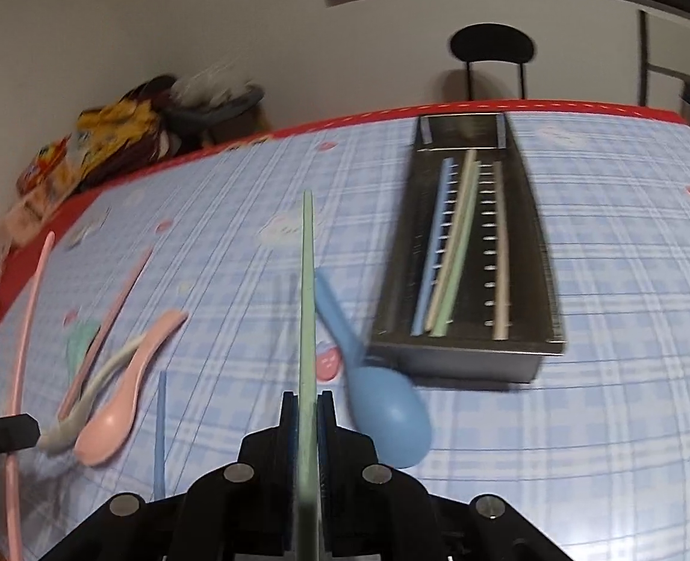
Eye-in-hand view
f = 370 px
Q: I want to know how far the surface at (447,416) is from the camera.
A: 182 millimetres
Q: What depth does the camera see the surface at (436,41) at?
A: 975 millimetres
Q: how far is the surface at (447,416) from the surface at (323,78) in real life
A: 1213 millimetres
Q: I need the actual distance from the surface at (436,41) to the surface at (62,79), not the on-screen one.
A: 1181 millimetres
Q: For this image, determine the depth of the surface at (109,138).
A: 826 millimetres
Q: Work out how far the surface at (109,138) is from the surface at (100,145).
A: 33 millimetres
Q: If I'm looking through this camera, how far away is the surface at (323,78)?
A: 1124 millimetres
